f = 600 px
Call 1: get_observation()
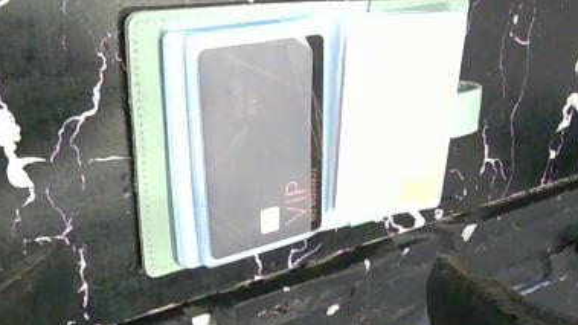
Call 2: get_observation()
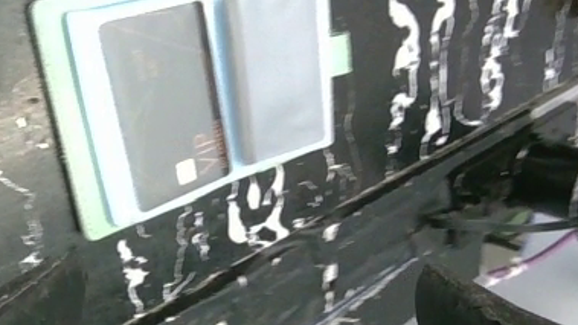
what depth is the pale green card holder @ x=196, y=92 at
~27.5 cm

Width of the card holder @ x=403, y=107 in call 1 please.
~9.7 cm

